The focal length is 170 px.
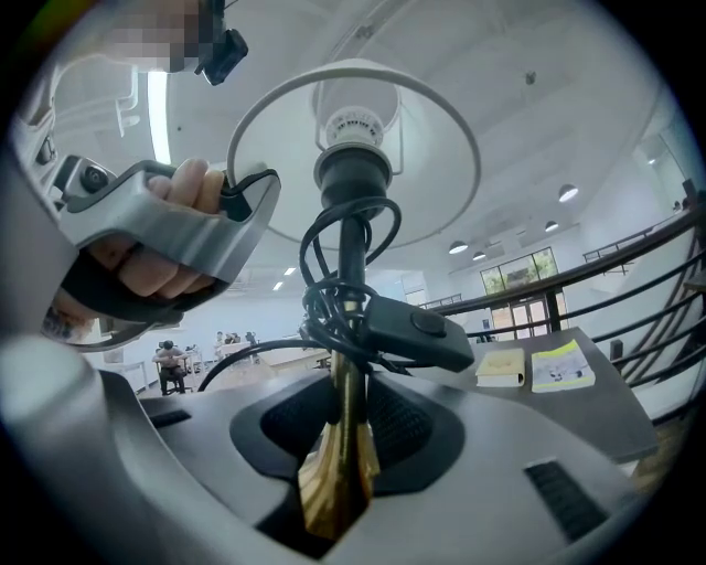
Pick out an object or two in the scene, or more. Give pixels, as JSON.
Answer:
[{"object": "brass stem", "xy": [340, 465]}, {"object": "switch", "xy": [414, 331]}, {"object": "book", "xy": [502, 365]}, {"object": "bulb socket", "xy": [353, 167]}, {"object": "booklet", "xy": [563, 368]}]

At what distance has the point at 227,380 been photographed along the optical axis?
11.476 feet
